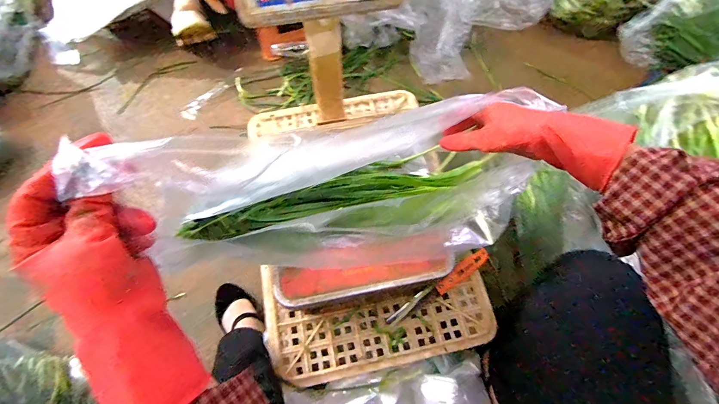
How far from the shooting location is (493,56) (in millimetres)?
1170

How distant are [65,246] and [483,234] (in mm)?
461

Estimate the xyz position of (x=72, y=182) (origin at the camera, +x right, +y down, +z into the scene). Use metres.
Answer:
(-0.187, -0.013, 0.219)

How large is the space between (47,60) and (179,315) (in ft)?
3.346

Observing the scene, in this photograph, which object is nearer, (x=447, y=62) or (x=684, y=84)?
(x=684, y=84)

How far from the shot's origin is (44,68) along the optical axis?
3.543 feet

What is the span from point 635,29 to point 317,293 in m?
1.040

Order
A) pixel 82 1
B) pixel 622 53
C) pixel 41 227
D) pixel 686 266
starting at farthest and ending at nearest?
pixel 82 1, pixel 622 53, pixel 686 266, pixel 41 227

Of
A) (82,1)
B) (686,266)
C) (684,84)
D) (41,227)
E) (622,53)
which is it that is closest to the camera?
(41,227)

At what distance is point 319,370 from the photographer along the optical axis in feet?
1.813

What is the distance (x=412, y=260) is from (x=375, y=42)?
73.8cm

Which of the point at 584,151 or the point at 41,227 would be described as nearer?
the point at 41,227

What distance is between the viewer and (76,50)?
1079mm

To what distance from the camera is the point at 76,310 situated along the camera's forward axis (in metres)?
0.212

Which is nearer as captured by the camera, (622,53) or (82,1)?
(622,53)

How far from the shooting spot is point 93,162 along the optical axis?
8.47 inches

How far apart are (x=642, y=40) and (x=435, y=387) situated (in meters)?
1.002

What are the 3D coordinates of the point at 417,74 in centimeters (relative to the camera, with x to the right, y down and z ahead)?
(17.9, -39.3, 103.1)

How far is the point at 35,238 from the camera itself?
8.72 inches

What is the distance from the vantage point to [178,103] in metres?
0.994

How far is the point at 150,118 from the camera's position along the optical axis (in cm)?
96.3

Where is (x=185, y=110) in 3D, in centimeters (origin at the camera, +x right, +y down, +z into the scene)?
(-51.2, -26.9, 98.5)

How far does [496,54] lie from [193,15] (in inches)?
38.16
